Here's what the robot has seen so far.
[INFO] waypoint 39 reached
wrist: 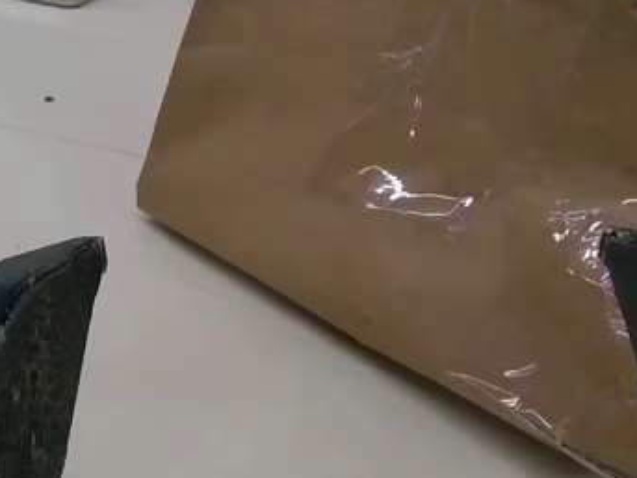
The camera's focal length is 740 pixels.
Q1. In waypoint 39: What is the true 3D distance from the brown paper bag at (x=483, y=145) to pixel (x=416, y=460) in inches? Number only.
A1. 3.9

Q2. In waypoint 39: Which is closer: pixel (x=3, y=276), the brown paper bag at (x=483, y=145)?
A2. pixel (x=3, y=276)

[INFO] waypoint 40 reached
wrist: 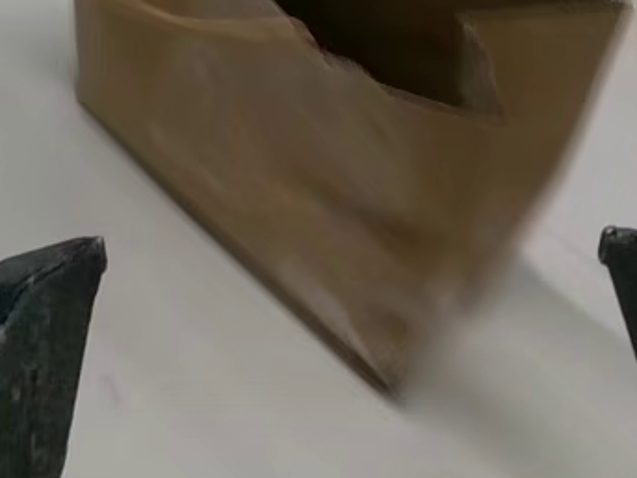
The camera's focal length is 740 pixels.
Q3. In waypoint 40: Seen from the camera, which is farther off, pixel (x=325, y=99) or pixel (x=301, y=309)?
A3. pixel (x=301, y=309)

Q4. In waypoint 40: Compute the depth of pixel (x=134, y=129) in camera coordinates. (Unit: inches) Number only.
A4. 12.9

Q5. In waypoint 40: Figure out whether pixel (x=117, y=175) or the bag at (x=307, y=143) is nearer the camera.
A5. bag at (x=307, y=143)

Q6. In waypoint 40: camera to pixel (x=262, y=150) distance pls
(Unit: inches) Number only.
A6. 10.5

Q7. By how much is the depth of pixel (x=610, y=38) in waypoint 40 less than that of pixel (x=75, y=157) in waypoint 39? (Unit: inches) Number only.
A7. 5.4

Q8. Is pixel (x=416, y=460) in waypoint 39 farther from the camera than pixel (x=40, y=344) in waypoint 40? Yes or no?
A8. Yes

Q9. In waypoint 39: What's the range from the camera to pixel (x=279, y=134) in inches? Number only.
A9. 10.5

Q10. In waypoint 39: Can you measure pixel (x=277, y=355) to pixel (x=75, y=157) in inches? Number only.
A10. 6.3

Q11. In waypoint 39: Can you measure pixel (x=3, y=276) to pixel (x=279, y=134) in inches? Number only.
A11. 7.6

